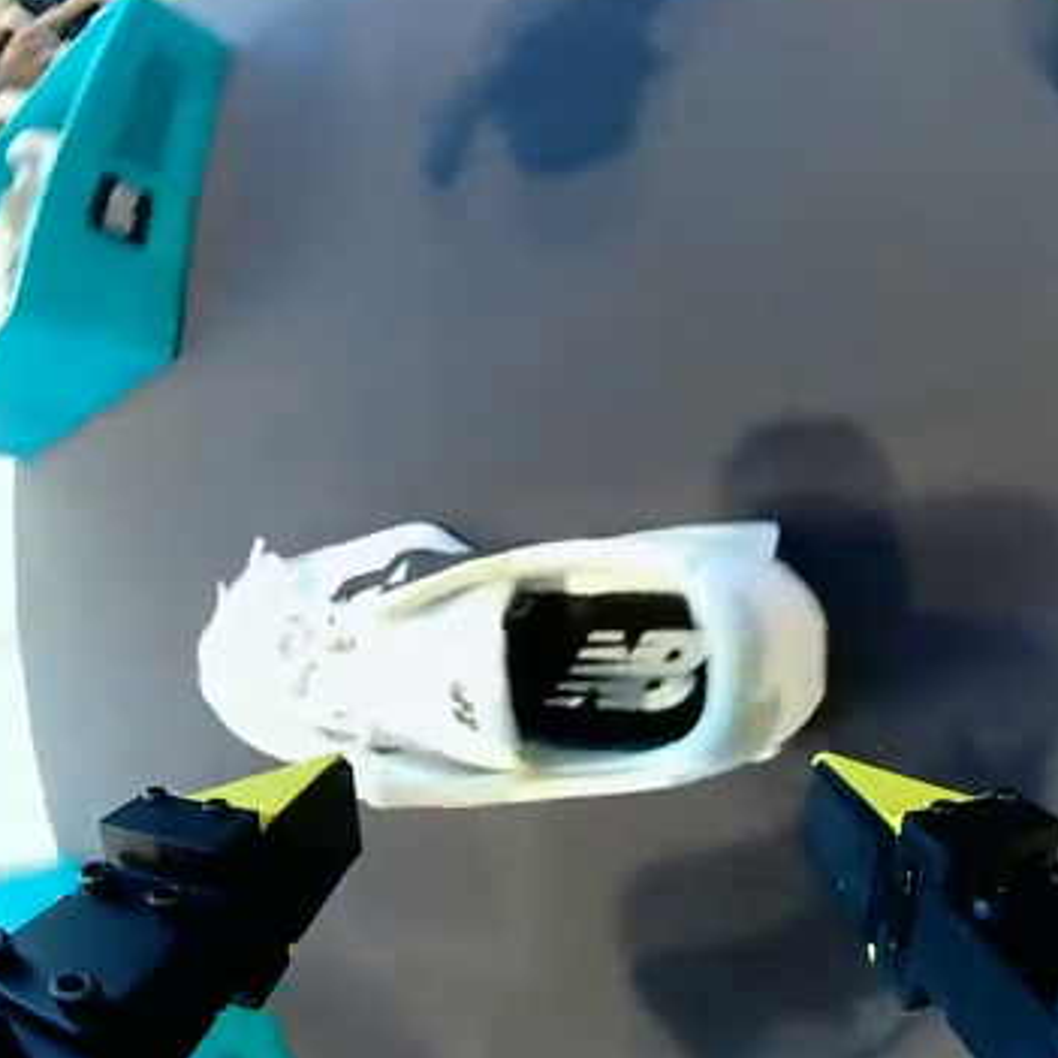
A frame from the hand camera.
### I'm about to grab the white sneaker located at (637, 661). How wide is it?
I'd put it at 7 cm.

